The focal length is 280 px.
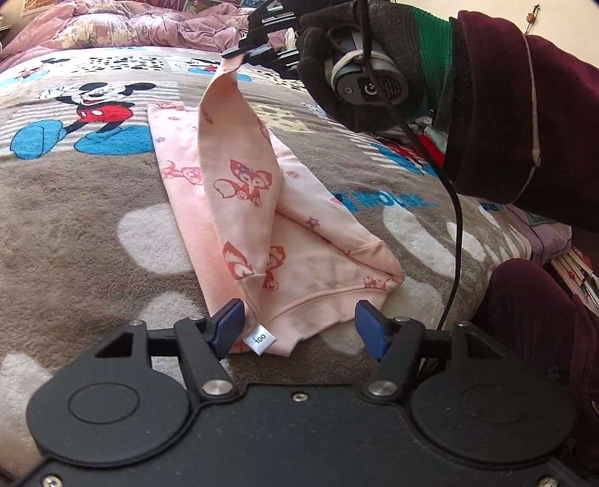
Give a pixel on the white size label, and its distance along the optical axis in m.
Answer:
[261, 339], 0.146 m

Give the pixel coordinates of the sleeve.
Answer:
(239, 157)

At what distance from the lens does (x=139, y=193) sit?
196 millimetres

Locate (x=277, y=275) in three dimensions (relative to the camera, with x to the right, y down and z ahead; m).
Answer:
(-0.016, 0.023, 0.188)

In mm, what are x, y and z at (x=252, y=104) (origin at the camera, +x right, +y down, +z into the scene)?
(-94, -264, 490)

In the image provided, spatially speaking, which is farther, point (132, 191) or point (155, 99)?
point (155, 99)

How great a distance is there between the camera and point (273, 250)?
204 mm

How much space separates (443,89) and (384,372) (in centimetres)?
15.1

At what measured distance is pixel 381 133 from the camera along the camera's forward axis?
2.159ft

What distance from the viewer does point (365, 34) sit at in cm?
13.3

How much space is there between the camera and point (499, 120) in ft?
0.355

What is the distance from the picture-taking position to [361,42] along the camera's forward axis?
0.146 metres

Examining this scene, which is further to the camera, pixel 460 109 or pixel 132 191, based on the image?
pixel 132 191

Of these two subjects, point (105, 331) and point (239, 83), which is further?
point (239, 83)

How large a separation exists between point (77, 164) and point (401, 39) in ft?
0.919

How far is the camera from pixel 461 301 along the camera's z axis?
265 millimetres

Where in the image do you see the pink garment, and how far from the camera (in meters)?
(318, 269), 0.206 meters

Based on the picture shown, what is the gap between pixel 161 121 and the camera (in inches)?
11.86

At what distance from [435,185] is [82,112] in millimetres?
613

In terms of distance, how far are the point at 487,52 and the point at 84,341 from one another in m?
0.256
